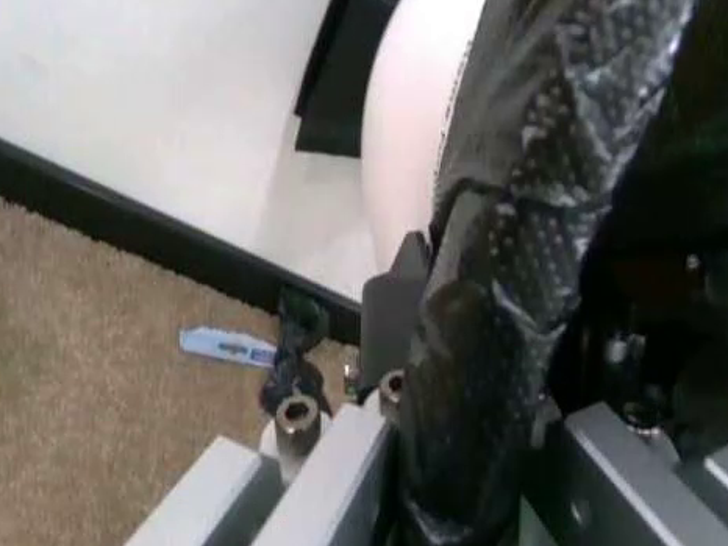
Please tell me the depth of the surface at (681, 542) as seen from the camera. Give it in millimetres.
65 millimetres
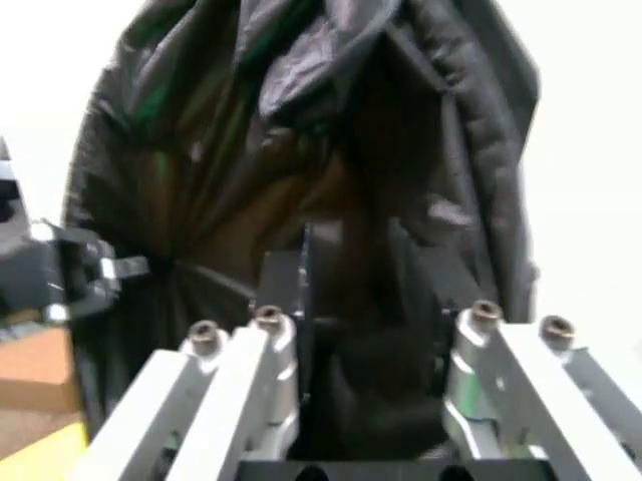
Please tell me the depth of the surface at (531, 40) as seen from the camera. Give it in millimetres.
405 millimetres
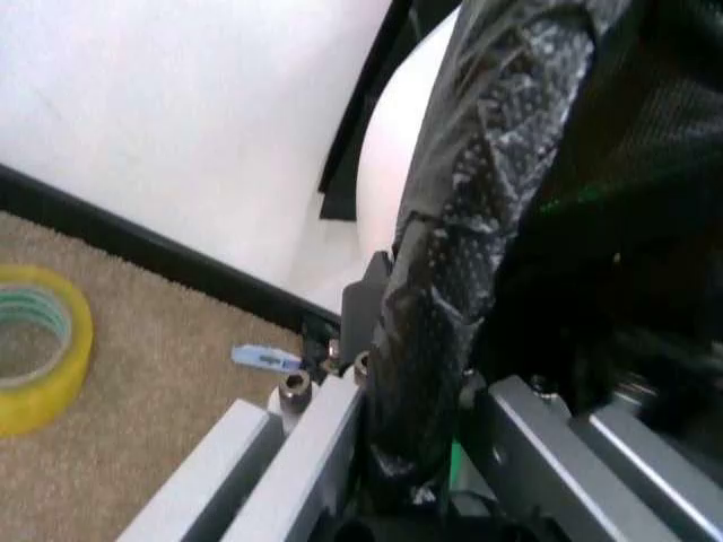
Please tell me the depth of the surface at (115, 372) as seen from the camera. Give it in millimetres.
411 millimetres
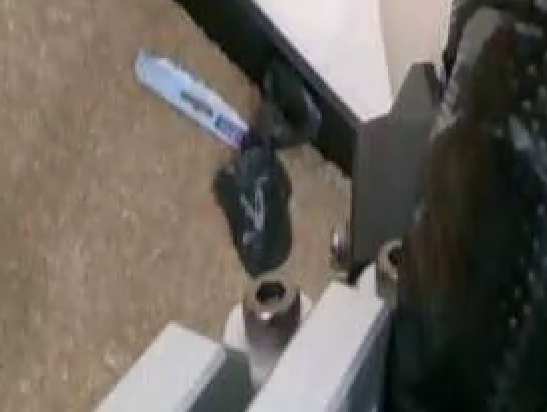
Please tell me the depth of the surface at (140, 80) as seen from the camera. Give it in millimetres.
513 millimetres
